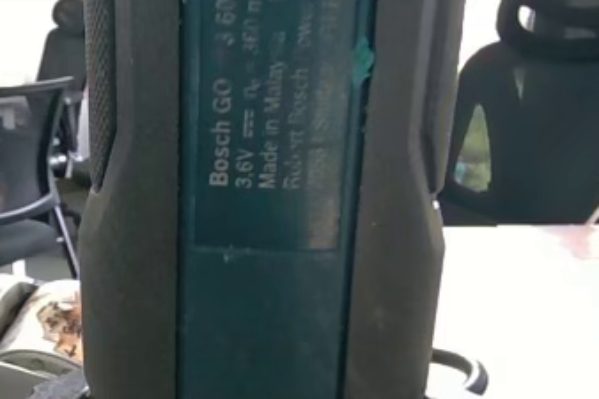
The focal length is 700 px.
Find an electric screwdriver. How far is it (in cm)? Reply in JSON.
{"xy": [275, 29], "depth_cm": 5.8}
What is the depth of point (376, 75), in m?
0.060
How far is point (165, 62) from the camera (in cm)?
6.0
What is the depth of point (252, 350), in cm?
6.5
